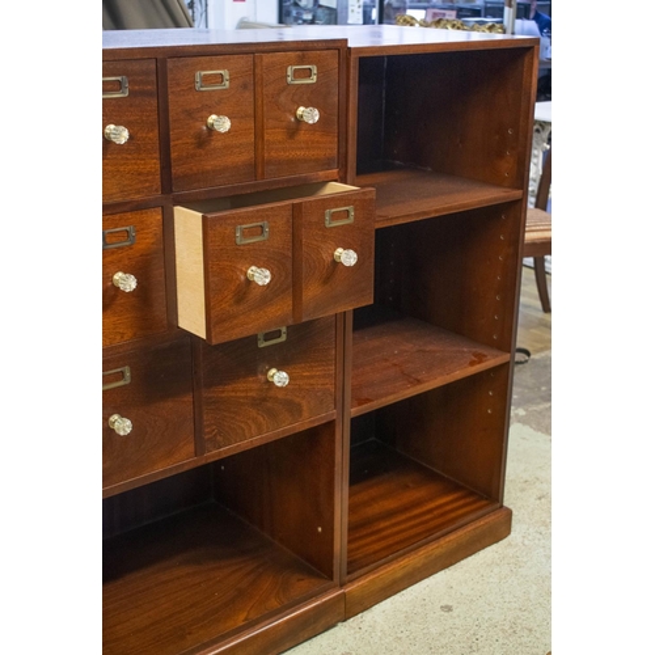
Give me the direct distance from the open shelving unit seen at (432, 308) to the bank of drawers seen at (224, 253).
Answer: roughly 87 cm
What is the depth value of the open shelving unit seen at (432, 308)?
Answer: roughly 270 cm
Quick question, how long is the open shelving unit seen at (432, 308)?
Answer: roughly 100 cm
What distance separates the open drawer from the camera?
Answer: roughly 197 cm
